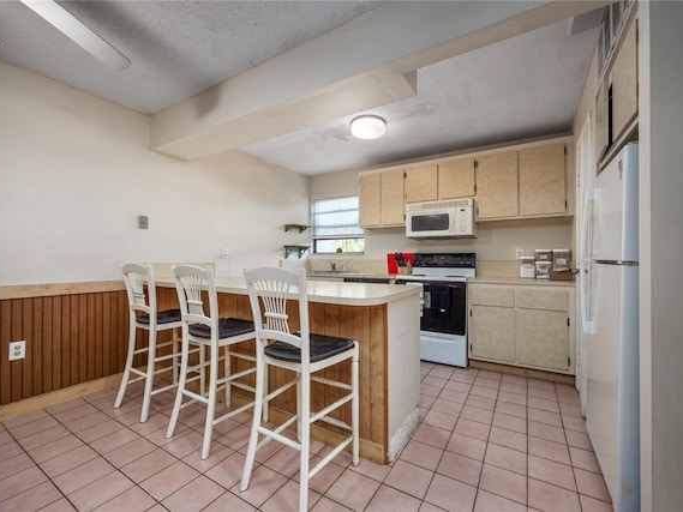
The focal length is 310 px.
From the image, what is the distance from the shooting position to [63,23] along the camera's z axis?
151 cm

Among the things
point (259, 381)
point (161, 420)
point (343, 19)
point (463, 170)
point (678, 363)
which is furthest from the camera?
point (463, 170)

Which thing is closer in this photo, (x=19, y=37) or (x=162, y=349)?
(x=19, y=37)

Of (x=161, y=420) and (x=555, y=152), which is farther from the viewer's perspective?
(x=555, y=152)

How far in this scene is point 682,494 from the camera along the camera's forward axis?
3.30ft

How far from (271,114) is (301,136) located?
1.19 meters

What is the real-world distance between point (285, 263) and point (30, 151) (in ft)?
9.31

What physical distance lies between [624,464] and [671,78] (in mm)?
1465

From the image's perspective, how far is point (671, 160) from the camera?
1017 mm

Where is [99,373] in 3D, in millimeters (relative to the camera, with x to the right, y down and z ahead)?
(-2066, 1007, 2741)

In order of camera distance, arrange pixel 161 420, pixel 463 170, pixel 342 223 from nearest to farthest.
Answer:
pixel 161 420 < pixel 463 170 < pixel 342 223

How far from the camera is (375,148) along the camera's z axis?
3.85m

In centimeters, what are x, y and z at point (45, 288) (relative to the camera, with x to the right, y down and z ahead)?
(-224, 25, 245)

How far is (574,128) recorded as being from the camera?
115 inches

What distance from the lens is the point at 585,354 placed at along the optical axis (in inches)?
81.5

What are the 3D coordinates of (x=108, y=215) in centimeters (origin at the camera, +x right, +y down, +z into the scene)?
(-202, -35, 278)

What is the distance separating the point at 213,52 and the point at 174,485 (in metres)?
2.58

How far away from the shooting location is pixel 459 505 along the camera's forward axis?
4.63 feet

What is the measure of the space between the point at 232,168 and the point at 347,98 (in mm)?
2202

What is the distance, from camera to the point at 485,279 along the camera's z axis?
3.19 meters

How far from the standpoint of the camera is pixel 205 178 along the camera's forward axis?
11.7 ft

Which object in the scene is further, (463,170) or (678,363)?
(463,170)

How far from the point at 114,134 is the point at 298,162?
214 cm
